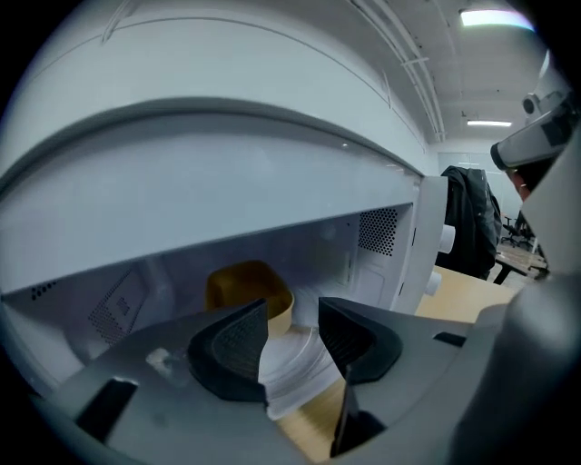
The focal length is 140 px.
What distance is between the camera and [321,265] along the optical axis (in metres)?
0.24

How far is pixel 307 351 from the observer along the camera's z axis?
0.13 m

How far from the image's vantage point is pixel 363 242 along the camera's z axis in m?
0.17

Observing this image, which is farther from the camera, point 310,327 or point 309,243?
point 309,243

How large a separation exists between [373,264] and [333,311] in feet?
0.39

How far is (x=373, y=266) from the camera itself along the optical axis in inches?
6.21

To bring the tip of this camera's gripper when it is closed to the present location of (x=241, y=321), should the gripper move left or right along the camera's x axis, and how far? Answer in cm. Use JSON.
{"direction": "left", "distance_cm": 3.5}

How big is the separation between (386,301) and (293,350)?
131 mm

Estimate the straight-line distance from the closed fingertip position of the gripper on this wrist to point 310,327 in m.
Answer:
0.09

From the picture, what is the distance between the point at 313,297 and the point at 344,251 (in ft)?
0.31

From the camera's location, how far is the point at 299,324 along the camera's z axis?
165 mm

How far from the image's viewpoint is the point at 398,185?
8.6 cm

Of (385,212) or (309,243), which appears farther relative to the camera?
(309,243)

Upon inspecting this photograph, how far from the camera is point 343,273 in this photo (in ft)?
0.66

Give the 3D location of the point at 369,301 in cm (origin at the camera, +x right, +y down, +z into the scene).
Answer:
(10.9, 9.8, 16.7)

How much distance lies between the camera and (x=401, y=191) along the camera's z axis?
90mm

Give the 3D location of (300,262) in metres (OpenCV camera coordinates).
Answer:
(0.019, 0.064, 0.280)

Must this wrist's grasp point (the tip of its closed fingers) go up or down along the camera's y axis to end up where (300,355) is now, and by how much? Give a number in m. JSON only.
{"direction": "down", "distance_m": 0.090}

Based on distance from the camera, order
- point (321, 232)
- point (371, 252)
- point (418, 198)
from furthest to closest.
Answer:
point (321, 232) → point (371, 252) → point (418, 198)

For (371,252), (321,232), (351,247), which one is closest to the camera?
(371,252)

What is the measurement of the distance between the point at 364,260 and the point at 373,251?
0.064ft

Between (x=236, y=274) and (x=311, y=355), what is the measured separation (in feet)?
0.56

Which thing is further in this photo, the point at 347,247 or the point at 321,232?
the point at 321,232

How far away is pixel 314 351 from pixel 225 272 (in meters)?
0.18

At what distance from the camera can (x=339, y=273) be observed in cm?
20.7

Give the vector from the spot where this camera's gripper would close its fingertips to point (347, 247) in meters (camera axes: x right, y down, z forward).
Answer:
(0.071, -0.031, 0.077)

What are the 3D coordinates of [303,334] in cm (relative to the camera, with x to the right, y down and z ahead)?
(1.5, 13.2, 15.2)
